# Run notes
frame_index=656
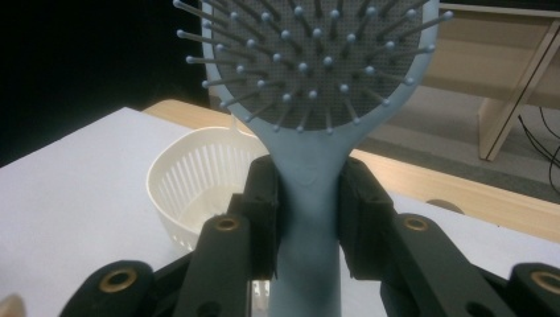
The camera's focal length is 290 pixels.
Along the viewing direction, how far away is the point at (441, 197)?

382 mm

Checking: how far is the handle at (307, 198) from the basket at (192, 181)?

224 mm

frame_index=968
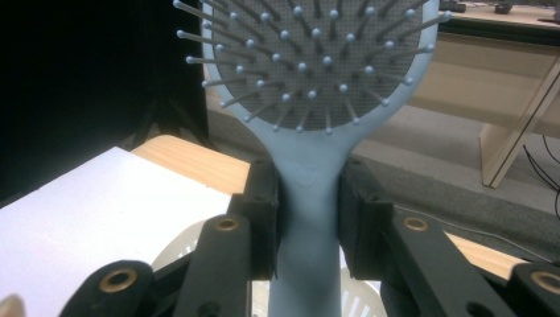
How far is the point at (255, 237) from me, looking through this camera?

78 mm

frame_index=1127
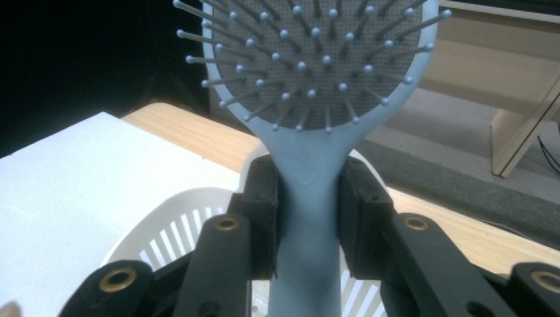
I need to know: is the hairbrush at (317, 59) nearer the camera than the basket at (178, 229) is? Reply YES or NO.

YES

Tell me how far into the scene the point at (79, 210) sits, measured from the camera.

291 mm

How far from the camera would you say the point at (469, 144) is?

1634 mm

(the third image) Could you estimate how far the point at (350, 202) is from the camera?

82 mm

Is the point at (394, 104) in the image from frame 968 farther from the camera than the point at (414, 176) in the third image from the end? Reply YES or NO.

NO

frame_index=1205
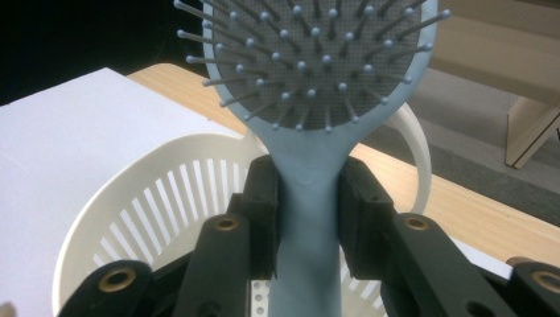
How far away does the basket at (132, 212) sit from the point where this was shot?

150 mm

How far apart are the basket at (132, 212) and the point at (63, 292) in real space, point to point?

55 mm

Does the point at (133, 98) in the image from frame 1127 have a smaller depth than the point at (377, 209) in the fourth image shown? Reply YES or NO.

NO

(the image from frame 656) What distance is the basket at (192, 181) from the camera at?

292 mm

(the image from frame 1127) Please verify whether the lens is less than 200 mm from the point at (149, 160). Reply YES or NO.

NO

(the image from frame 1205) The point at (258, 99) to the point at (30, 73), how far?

1189 mm

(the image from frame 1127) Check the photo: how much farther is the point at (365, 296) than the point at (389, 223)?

98 mm

